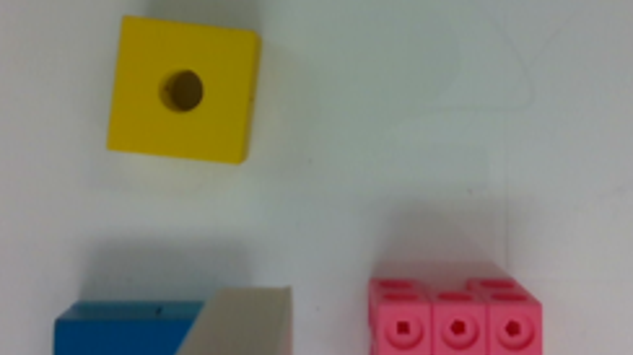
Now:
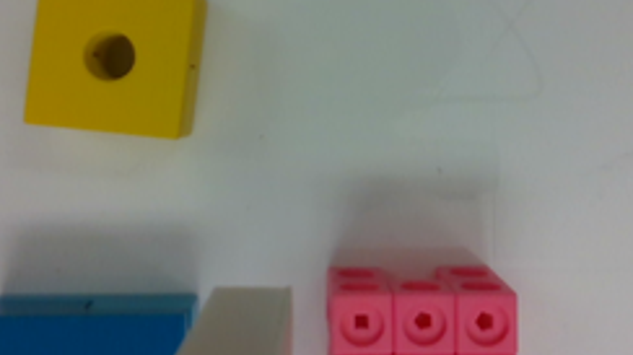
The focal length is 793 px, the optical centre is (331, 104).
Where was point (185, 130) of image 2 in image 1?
[245, 156]
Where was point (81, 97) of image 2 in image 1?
[156, 127]
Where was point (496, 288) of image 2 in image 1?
[523, 299]
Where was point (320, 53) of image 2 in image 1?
[363, 86]
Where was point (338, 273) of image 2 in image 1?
[379, 284]
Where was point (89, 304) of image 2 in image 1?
[159, 310]
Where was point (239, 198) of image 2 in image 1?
[290, 216]
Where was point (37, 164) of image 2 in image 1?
[111, 185]
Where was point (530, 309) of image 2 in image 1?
[552, 318]
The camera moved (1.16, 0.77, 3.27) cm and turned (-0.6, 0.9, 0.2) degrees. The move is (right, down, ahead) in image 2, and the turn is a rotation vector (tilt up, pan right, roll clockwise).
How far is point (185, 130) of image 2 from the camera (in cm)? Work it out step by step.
Same point in image 1: (245, 156)
Lens distortion: small
Without the rotation = (245, 156) rotated by (0.6, -0.9, -0.2) degrees = (233, 148)
Parallax in x = 233 − 185 = 48 px
Pixels from centre = 233 − 331 = -98 px
Depth = (focal length × move right − pixels from centre × move ahead) ÷ parallax = (793 × 1.16 − (-98) × 3.27) ÷ 48 = (919.88 − (-320.46)) ÷ 48 = 1240.34 ÷ 48 = 25.8 cm
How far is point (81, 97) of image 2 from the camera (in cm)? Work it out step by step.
Same point in image 1: (156, 127)
Lens distortion: small
Without the rotation = (156, 127) rotated by (0.6, -0.9, -0.2) degrees = (143, 119)
Parallax in x = 143 − 81 = 62 px
Pixels from centre = 143 − 331 = -188 px
Depth = (focal length × move right − pixels from centre × move ahead) ÷ parallax = (793 × 1.16 − (-188) × 3.27) ÷ 62 = (919.88 − (-614.76)) ÷ 62 = 1534.64 ÷ 62 = 24.8 cm
